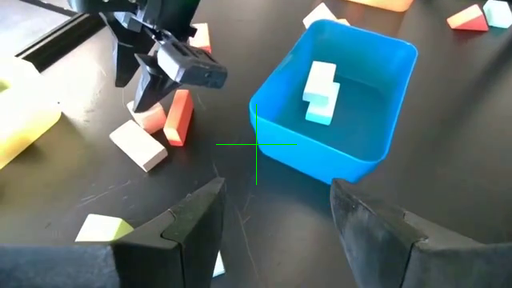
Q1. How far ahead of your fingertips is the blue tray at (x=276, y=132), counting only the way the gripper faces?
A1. 125 millimeters

